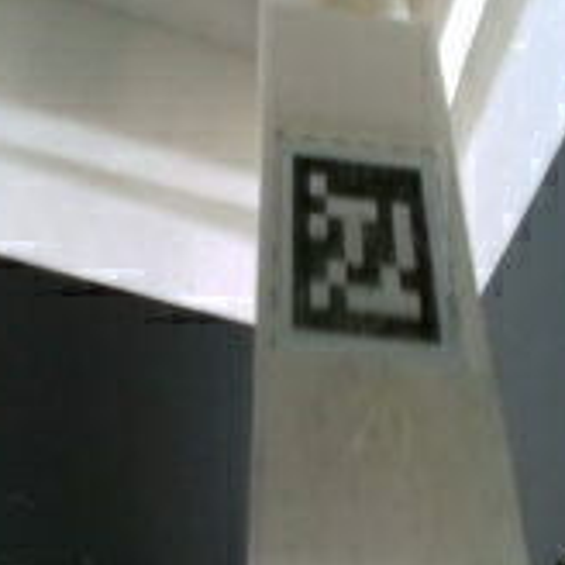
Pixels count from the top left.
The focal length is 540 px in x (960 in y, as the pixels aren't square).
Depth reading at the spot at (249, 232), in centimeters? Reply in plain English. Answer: 12.9 cm from the camera.
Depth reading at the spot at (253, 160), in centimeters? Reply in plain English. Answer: 12.3 cm from the camera.
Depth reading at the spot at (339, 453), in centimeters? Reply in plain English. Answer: 5.6 cm from the camera.
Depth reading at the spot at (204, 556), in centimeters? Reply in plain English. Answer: 29.3 cm from the camera.
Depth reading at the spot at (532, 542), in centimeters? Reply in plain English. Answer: 28.4 cm from the camera.
